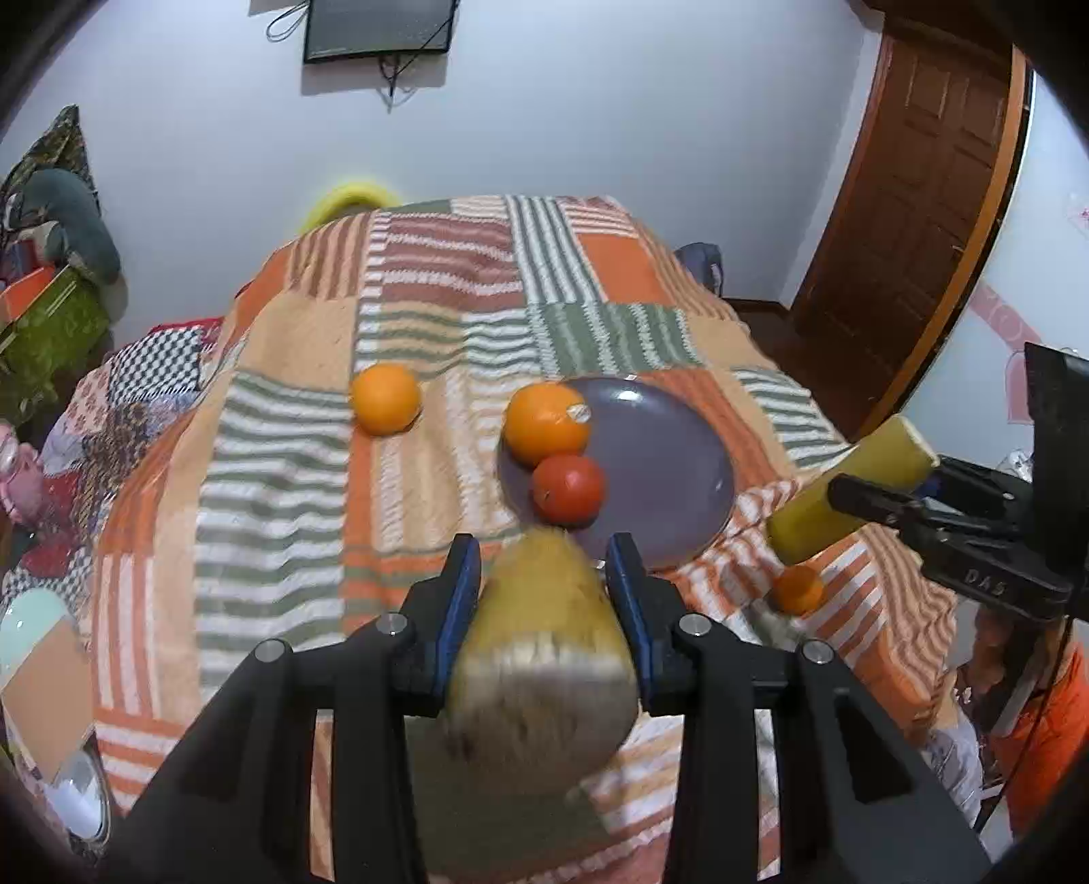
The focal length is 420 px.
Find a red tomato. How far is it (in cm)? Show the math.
Location: (569, 489)
Edge pixels: (529, 491), (606, 491)
Size in the image = 606 − 529 = 77 px
Physical size ≈ 5.3 cm
Depth = focal length × physical size ÷ size in the image = 420 × 5.3 ÷ 77 = 28.9 cm
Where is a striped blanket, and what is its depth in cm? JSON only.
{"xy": [285, 443], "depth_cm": 29.2}
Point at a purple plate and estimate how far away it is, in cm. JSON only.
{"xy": [665, 468], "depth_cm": 34.2}
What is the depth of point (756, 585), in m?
0.27
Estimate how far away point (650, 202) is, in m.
1.37
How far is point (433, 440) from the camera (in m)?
0.34
